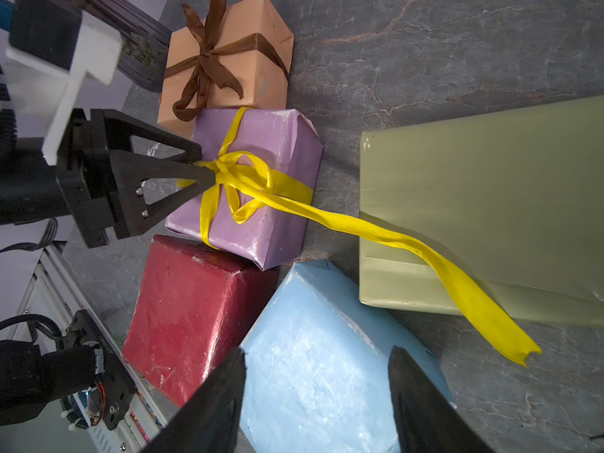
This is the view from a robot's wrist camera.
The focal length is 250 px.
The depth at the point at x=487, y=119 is 16.9 cm.
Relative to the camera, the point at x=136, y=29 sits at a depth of 39.1 cm.
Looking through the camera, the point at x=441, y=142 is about 18.2 cm away.
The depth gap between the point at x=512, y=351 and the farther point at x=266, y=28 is 12.9 cm.
